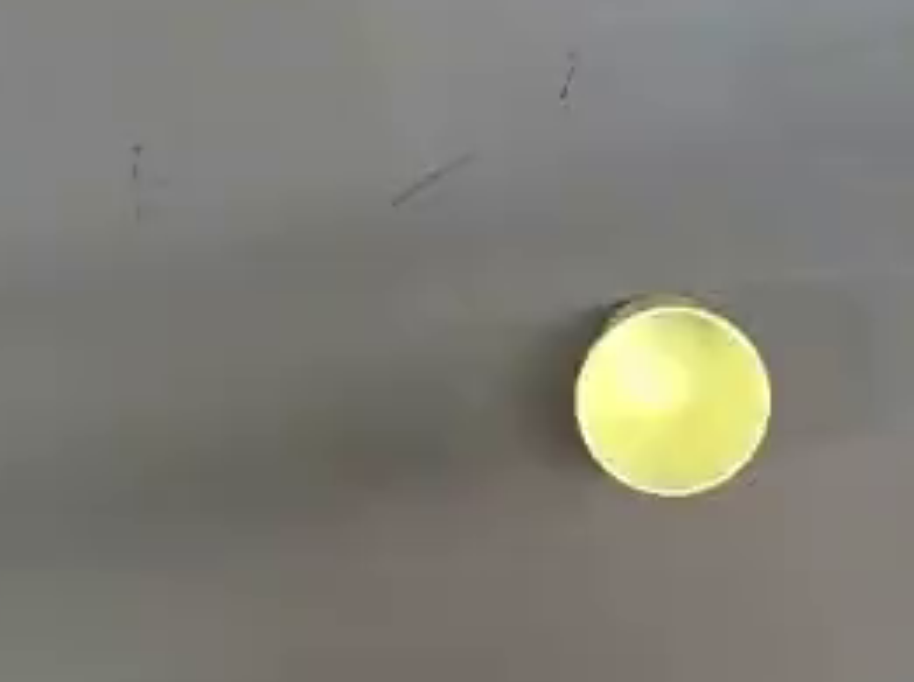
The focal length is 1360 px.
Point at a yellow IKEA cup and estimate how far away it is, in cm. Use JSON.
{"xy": [674, 389], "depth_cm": 54.3}
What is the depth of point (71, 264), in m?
0.612
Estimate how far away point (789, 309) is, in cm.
61.1
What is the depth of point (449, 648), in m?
0.640
